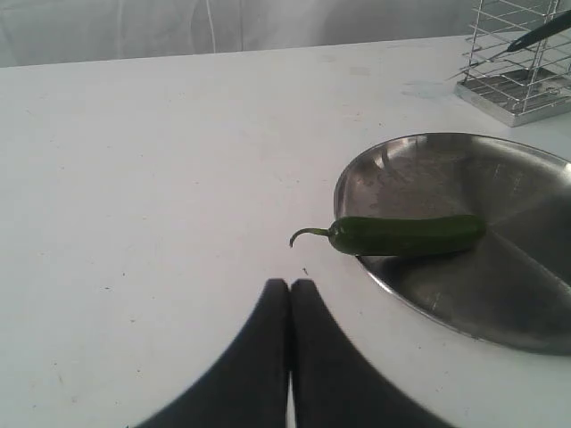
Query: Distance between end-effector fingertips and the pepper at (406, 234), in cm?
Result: 22.0 centimeters
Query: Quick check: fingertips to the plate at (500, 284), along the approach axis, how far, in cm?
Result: 17.4 centimeters
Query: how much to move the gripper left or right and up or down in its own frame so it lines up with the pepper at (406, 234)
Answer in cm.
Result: 8.8 centimeters to the right, then 6.9 centimeters down
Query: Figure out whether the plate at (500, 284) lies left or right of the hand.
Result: right
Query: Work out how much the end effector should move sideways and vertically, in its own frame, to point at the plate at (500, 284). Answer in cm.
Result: 15.3 centimeters to the right, then 10.1 centimeters down
